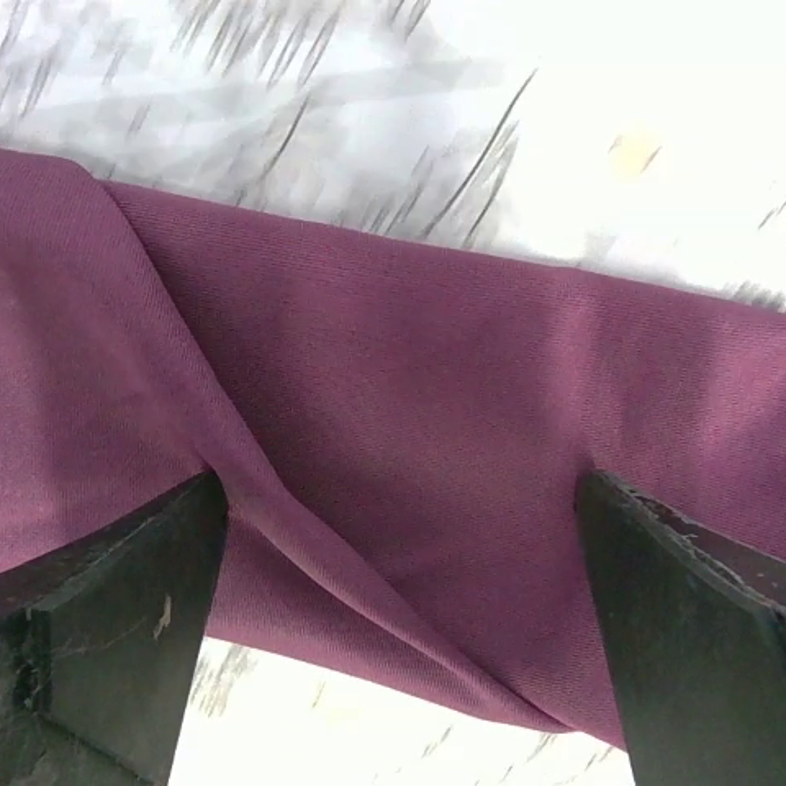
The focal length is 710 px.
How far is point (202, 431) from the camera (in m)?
0.141
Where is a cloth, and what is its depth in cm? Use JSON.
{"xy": [13, 336], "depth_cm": 13.9}
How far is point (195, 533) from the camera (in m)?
0.129
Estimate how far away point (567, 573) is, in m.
0.150
